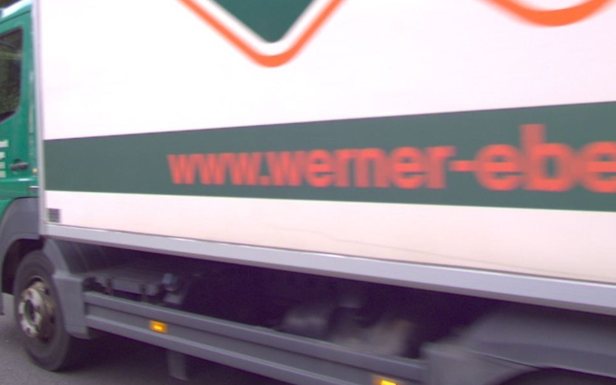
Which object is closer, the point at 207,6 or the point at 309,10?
the point at 309,10

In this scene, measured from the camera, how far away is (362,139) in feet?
7.39

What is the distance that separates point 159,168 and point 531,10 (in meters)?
1.86

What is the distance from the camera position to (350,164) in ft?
7.41

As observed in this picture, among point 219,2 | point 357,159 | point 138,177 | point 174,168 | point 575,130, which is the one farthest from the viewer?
point 138,177

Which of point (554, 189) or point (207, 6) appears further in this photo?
point (207, 6)

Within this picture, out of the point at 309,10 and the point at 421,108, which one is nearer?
the point at 421,108

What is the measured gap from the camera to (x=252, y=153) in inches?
102

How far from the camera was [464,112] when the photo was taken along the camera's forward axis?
6.64 ft

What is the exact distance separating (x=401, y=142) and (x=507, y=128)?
0.36 meters

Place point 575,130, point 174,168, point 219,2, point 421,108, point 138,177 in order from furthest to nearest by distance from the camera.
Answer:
point 138,177
point 174,168
point 219,2
point 421,108
point 575,130

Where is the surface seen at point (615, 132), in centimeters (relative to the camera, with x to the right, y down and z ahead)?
(83, -16, 175)

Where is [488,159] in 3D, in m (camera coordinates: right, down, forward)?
(0.57, -0.10, 2.04)

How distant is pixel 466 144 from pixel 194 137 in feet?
4.24

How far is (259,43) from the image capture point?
98.7 inches

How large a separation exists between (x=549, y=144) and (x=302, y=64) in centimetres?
100

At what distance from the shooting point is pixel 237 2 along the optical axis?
262 cm

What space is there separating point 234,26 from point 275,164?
0.60m

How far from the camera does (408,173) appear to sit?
2.13m

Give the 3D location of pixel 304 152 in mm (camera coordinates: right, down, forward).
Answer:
(-13, -148, 2436)

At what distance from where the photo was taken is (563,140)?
1855mm

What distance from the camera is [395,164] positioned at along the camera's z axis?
2.16 m

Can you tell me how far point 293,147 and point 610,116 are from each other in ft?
3.74
